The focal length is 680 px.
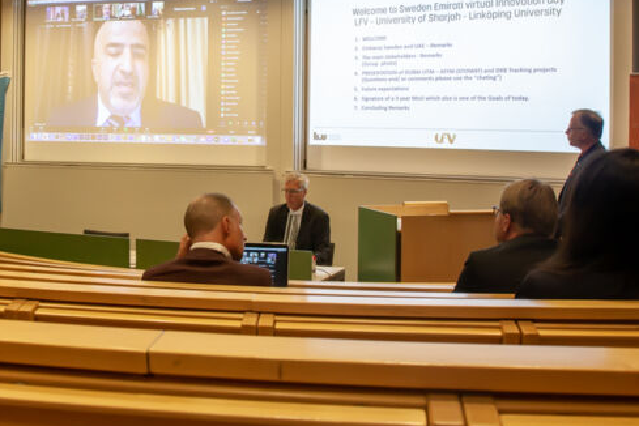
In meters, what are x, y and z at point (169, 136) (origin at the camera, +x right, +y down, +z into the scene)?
(-1.65, -0.84, 7.36)

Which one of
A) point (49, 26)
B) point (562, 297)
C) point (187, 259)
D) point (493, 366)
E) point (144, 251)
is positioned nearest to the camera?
point (493, 366)

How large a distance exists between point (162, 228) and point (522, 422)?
6.88 meters

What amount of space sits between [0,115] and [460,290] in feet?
21.7

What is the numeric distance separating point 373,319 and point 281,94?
596cm

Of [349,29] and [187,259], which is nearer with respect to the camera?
[187,259]

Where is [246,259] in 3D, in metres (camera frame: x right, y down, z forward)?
(-0.33, 0.21, 3.07)

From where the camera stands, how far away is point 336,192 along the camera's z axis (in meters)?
6.73

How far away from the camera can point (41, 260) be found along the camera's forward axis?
7.54 ft

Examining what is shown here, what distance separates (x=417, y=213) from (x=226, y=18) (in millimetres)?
3914

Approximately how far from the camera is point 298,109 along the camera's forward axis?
6.92 metres

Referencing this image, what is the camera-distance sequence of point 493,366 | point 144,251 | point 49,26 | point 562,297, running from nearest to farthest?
point 493,366 < point 562,297 < point 144,251 < point 49,26

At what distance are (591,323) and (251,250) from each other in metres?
2.06

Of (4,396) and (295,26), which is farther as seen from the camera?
(295,26)

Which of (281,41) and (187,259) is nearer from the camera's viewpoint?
(187,259)

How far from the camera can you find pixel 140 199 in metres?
7.34

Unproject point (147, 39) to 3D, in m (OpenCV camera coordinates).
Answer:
(-1.89, -1.90, 7.30)

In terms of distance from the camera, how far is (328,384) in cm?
73

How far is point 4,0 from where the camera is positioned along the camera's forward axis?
7597 mm

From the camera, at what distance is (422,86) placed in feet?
21.1

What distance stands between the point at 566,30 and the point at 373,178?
2.09 m

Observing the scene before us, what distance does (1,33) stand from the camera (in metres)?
7.68

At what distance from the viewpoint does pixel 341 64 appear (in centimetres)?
674
